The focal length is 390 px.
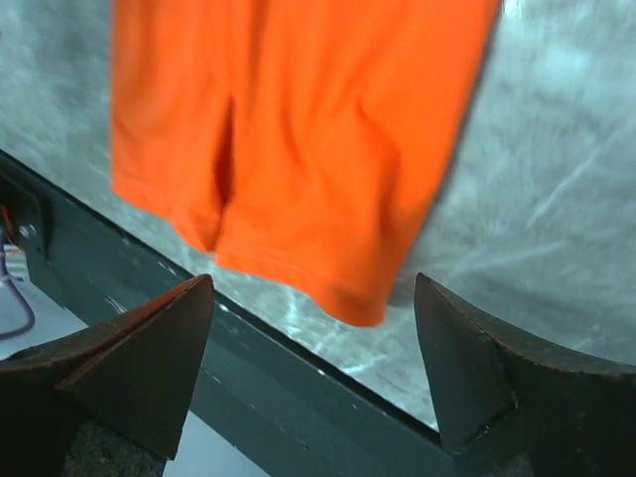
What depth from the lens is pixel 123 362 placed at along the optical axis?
8.4cm

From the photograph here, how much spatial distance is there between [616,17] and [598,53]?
0.010 m

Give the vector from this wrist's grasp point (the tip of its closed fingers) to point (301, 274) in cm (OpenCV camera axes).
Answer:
(-0.6, 0.0, 3.7)

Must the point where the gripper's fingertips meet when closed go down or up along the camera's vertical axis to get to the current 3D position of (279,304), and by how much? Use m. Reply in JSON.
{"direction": "down", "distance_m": 0.022}

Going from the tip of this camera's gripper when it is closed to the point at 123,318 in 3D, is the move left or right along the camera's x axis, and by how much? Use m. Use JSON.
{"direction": "left", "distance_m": 0.046}

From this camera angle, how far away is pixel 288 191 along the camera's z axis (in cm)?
19.6

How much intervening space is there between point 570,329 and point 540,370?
0.113 metres

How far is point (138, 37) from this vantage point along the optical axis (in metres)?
0.219

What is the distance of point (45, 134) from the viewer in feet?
1.064

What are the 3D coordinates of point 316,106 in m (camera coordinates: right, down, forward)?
(-0.004, -0.059, 0.179)

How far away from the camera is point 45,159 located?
336mm

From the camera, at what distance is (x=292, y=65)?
0.178m

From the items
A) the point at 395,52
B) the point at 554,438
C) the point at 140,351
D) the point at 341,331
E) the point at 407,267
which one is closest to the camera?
the point at 554,438

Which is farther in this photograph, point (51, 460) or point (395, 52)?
point (395, 52)

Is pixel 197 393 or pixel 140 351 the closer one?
pixel 140 351

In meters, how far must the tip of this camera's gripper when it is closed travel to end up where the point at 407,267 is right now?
0.056

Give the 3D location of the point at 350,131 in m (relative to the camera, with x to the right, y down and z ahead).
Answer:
(0.011, -0.046, 0.170)

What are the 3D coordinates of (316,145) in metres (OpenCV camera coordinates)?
(-0.004, -0.043, 0.185)

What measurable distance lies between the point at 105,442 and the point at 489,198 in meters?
0.147

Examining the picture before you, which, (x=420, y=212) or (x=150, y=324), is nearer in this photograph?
(x=150, y=324)

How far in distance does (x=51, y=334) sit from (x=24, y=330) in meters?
0.058

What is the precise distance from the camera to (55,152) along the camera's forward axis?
1.061 feet

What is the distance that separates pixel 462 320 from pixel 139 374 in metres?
0.079

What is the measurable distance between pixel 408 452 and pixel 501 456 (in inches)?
6.20

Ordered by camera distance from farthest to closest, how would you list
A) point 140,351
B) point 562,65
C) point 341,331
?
point 341,331
point 562,65
point 140,351

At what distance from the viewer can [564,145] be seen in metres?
0.138

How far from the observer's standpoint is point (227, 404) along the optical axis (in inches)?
11.23
